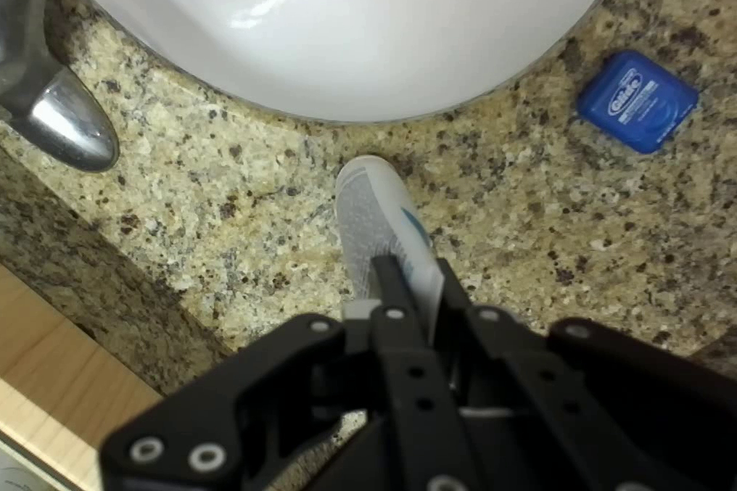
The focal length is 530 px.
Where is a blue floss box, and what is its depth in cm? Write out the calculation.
Pixel: (637, 101)
Edge pixels: (598, 75), (675, 127)
Apparent size = √((675 − 598)² + (127 − 75)²) = 93 px
Physical size ≈ 4.9 cm
Depth = focal length × physical size ÷ apparent size = 530 × 4.9 ÷ 93 = 27.9 cm
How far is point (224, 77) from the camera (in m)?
0.318
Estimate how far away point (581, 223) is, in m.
0.332
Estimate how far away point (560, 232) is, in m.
0.336
